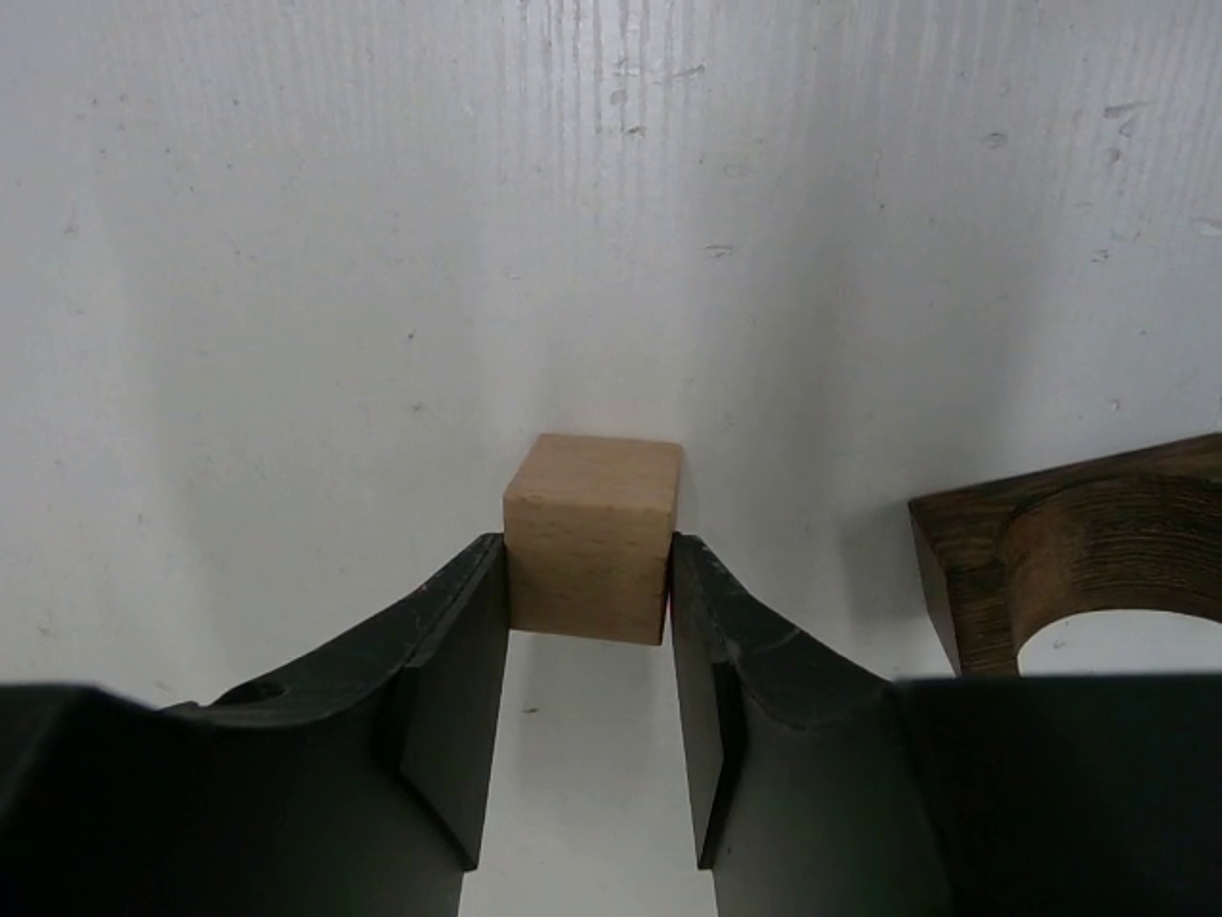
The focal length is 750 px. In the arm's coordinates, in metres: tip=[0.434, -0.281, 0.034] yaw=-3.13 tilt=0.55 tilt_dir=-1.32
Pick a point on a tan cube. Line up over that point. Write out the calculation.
Tan cube: at (592, 501)
Going straight down, the gripper lands at: (587, 550)
Offset right in the image ≈ 0.004 m
Offset up in the image ≈ 0.016 m
Image right, in the arm's axes = (cos(yaw), sin(yaw)) = (cos(-3.13), sin(-3.13)) = (-1.000, -0.012)
Image up, in the arm's axes = (-sin(yaw), cos(yaw)) = (0.012, -1.000)
Move = offset right * image right + offset up * image up = 0.004 * (-1.000, -0.012) + 0.016 * (0.012, -1.000) = (-0.004, -0.016) m
New position = tip + move = (0.434, -0.281) + (-0.004, -0.016) = (0.430, -0.297) m
Distance to move = sqrt((-0.004)^2 + (-0.016)^2) = 0.016 m
Lined up to begin with (within 0.02 m)? 0.016 < 0.02, so yes
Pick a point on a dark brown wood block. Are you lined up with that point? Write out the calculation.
Dark brown wood block: at (1037, 549)
Going straight down, the gripper lands at: (587, 550)
Offset right in the image ≈ 0.086 m
Offset up in the image ≈ 0.004 m
Image right, in the arm's axes = (cos(yaw), sin(yaw)) = (cos(-3.13), sin(-3.13)) = (-1.000, -0.012)
Image up, in the arm's axes = (-sin(yaw), cos(yaw)) = (0.012, -1.000)
Move = offset right * image right + offset up * image up = 0.086 * (-1.000, -0.012) + 0.004 * (0.012, -1.000) = (-0.086, -0.005) m
New position = tip + move = (0.434, -0.281) + (-0.086, -0.005) = (0.348, -0.286) m
Distance to move = sqrt((-0.086)^2 + (-0.005)^2) = 0.086 m
Lined up (within 0.02 m)? 0.086 >= 0.02, so no
